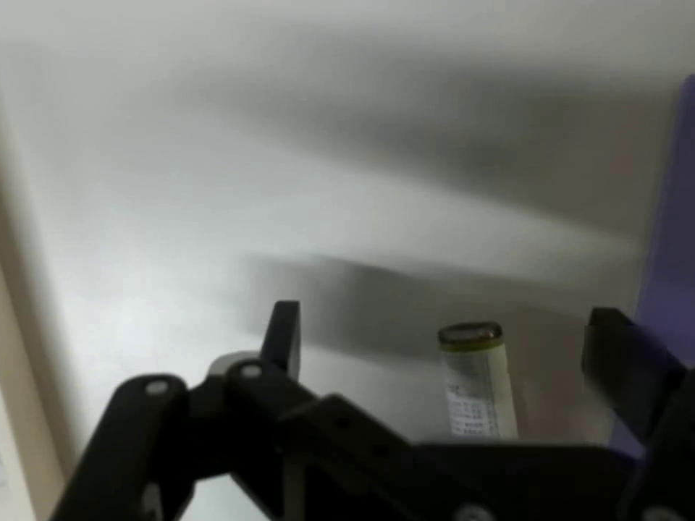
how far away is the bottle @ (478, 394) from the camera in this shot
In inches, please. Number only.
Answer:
7.7
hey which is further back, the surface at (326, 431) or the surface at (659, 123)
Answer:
surface at (659, 123)
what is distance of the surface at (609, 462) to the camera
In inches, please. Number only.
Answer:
3.6
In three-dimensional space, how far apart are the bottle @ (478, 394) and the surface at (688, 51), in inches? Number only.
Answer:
6.5
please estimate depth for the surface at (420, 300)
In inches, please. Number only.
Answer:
8.4
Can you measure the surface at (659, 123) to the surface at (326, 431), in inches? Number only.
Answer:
8.0
